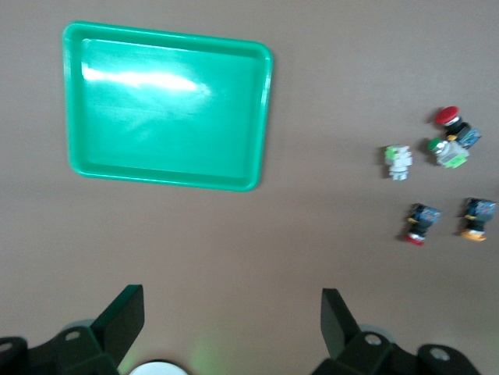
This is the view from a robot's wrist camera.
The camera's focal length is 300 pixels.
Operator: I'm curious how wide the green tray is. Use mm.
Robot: About 340 mm.
